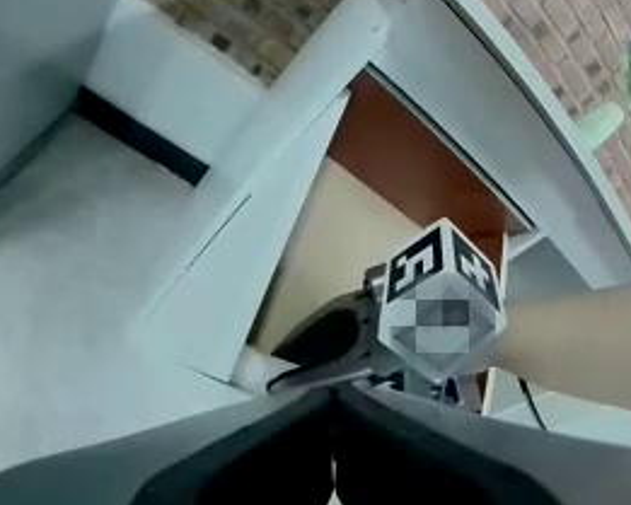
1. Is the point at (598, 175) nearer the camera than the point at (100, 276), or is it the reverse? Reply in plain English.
It looks like the point at (598, 175) is nearer.
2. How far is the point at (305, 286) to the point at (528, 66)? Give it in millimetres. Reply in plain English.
Approximately 295 millimetres.
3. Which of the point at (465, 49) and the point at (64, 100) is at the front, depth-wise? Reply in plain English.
The nearer one is the point at (465, 49).
